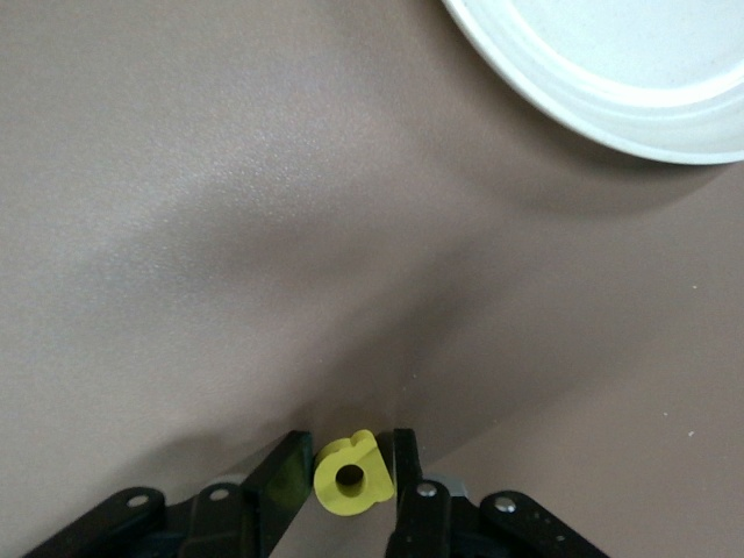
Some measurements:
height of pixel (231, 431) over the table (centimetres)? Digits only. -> 0.0
